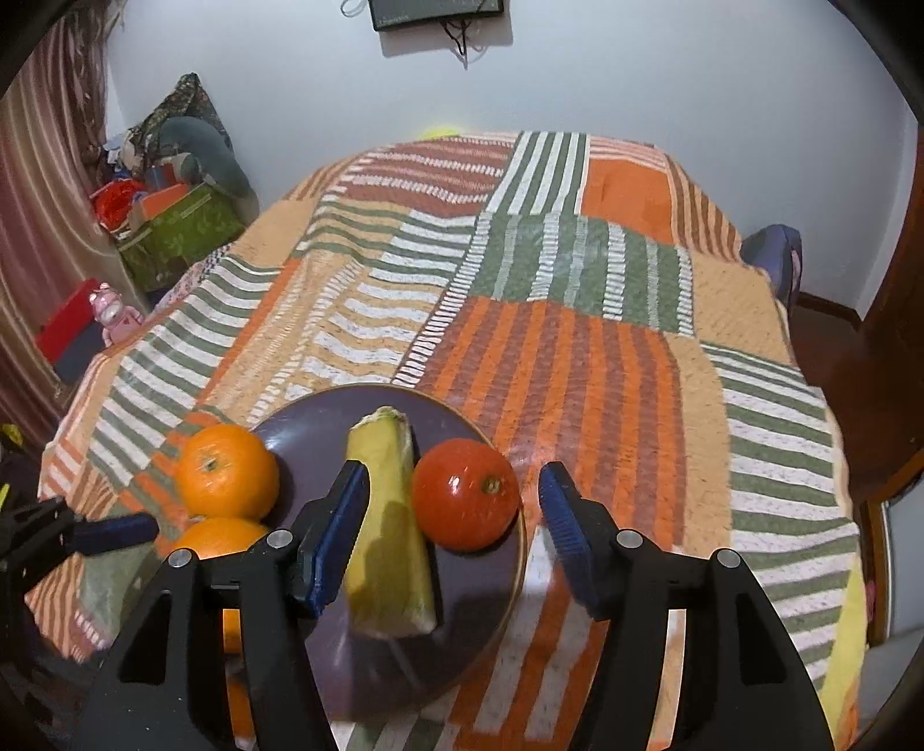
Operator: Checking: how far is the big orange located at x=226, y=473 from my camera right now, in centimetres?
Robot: Estimated at 15.4 cm.
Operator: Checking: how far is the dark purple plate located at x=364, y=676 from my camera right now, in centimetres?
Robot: Estimated at 11.7 cm.
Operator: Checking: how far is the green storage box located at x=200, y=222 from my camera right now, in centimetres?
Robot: Estimated at 108.3 cm.
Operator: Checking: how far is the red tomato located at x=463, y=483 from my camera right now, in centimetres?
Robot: Estimated at 13.8 cm.
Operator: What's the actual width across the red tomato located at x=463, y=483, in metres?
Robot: My estimate is 0.045 m.
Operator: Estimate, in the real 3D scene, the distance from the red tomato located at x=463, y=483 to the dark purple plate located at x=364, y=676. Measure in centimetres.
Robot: It comes to 10.5 cm.
